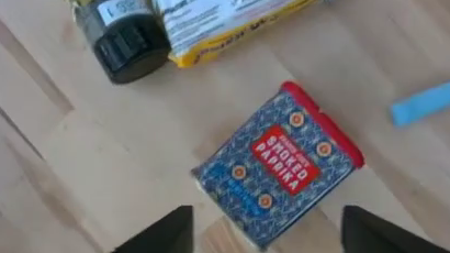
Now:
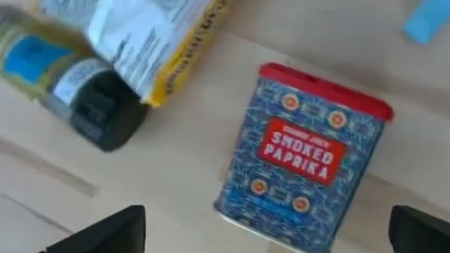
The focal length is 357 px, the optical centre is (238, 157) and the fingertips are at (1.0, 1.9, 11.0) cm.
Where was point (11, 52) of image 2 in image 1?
out of view
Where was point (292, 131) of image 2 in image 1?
[286, 142]
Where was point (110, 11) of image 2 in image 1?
out of view
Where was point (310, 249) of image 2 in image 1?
[256, 238]
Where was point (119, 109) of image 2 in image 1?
[146, 53]
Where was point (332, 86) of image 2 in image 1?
[331, 123]
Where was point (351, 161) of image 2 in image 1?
[319, 184]
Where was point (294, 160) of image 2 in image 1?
[276, 165]
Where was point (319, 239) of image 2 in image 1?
[266, 234]
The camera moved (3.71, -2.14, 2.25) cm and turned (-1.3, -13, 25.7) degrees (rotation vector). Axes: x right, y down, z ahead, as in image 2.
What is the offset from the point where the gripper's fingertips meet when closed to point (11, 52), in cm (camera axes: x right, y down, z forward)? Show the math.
In image 1: out of view, so can't triangulate
Estimated depth ≈ 20.2 cm
Right of the camera ≈ -13.0 cm
Down from the camera ≈ -6.0 cm
Offset = (right, down, depth) − fingertips = (-13.0, -6.0, 20.2) − (1.0, 1.9, 11.0) = (-14.0, -7.9, 9.2) cm
Would closing now pinch that exact spot? no
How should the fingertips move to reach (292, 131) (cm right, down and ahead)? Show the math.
In image 1: (286, 142)
Lens distortion: small
With the camera's turn undone = (286, 142) rotated by (1.3, 13, -25.7) degrees = (356, 94)
Parallax in x = 356 − 292 = 64 px
Pixels from centre = 356 − 238 = 118 px
Depth = (focal length × move right − pixels from centre × move ahead) ÷ parallax = (357 × 3.71 − 118 × 2.25) ÷ 64 = (1324.47 − 265.5) ÷ 64 = 1058.97 ÷ 64 = 16.5 cm
Right of the camera = (x − centre x) × depth ÷ focal length = (292 − 238) × 16.5 ÷ 357 = 2.5 cm
Down from the camera = (y − centre y) × depth ÷ focal length = (131 − 157) × 16.5 ÷ 357 = -1.2 cm
Offset = (right, down, depth) − fingertips = (2.5, -1.2, 16.5) − (1.0, 1.9, 11.0) = (1.5, -3.1, 5.5) cm
Would closing now pinch that exact spot? no
